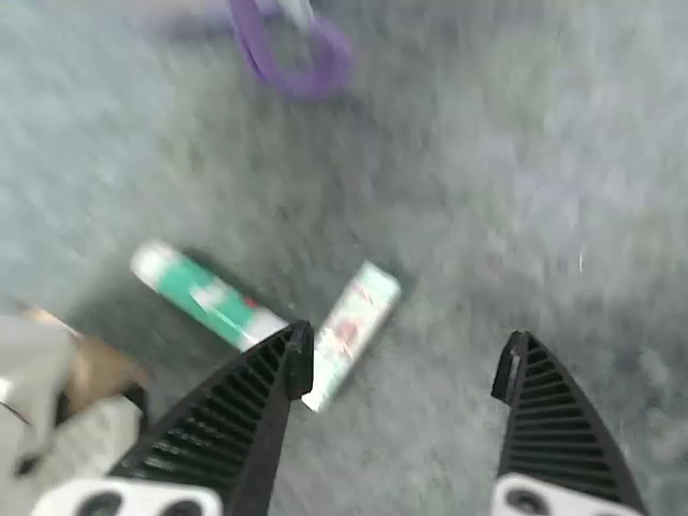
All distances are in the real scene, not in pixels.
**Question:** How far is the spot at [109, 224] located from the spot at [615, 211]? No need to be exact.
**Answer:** 227 mm

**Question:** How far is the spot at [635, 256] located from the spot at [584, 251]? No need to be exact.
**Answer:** 18 mm

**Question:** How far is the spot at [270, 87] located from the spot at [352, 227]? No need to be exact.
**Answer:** 82 mm

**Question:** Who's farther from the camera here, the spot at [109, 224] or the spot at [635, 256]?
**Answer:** the spot at [109, 224]

